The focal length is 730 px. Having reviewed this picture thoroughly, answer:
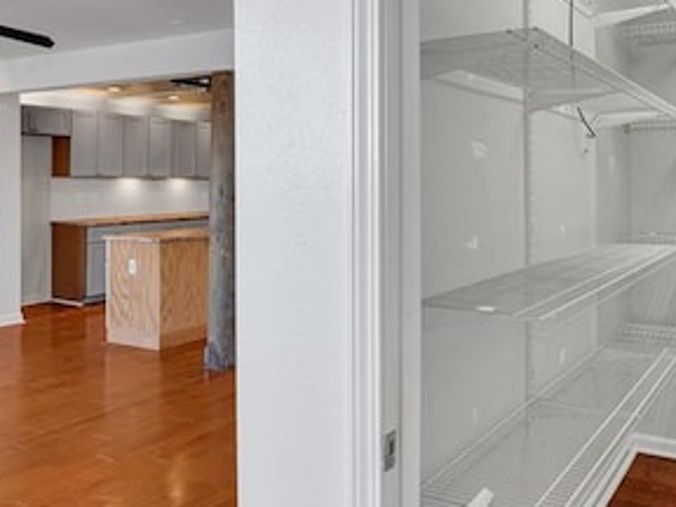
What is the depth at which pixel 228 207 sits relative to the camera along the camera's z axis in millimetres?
5163

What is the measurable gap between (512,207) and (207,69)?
379 centimetres

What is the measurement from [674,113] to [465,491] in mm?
1807

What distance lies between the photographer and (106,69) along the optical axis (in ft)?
19.4

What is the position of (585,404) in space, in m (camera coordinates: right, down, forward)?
(0.82, 0.49, 2.44)

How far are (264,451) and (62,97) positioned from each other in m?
7.46

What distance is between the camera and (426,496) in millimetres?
1504

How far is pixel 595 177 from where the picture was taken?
3.13 meters

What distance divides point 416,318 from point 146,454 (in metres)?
2.76

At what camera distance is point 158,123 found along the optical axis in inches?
337

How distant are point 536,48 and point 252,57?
0.66 metres

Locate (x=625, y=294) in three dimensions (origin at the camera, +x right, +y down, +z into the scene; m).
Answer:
(1.41, 0.19, 3.59)

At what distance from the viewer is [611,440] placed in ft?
7.41

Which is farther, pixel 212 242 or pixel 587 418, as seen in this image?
pixel 212 242

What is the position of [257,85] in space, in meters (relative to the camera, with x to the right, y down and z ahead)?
(-0.14, -0.28, 1.22)

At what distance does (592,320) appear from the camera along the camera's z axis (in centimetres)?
311

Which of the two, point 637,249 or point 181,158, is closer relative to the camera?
point 637,249

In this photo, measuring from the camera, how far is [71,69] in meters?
6.10

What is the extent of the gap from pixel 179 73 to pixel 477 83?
4118 millimetres

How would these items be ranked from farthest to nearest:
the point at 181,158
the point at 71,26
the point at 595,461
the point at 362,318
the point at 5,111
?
the point at 181,158 → the point at 5,111 → the point at 71,26 → the point at 595,461 → the point at 362,318

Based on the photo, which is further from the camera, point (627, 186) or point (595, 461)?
point (627, 186)

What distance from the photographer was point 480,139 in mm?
1897

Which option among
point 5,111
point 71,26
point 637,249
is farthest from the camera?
point 5,111
